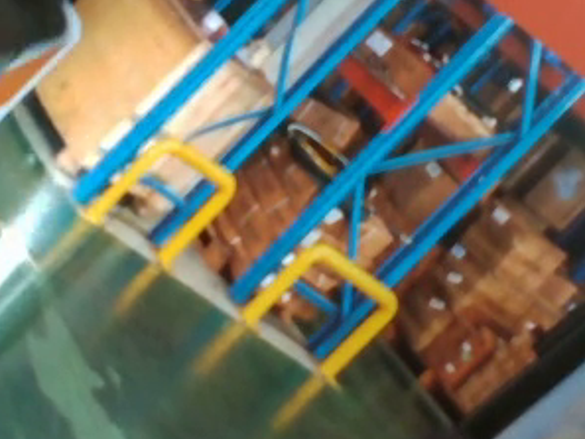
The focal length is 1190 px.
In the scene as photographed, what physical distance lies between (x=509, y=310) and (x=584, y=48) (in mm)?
49

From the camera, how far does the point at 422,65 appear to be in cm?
22.2

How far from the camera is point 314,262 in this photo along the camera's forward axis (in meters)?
0.22

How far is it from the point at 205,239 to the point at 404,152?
40 mm

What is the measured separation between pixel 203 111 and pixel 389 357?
5.7 cm

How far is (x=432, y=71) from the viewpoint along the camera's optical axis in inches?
8.71

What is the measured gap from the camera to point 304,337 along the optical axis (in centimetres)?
21.6

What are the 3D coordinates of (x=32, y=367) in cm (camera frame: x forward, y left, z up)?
(22.7, 5.0, -2.8)

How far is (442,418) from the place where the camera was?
8.13 inches

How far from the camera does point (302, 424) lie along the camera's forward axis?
0.21 meters

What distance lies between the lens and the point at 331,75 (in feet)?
0.74

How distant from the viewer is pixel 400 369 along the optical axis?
0.21 meters

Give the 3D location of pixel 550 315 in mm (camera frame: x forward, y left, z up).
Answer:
(207, -44, -16)

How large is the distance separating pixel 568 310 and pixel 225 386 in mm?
61

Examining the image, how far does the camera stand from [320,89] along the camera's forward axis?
22.5 centimetres

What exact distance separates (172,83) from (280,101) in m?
0.02

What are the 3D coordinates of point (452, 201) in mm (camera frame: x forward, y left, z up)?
(215, -28, 3)

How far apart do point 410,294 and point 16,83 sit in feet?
0.27
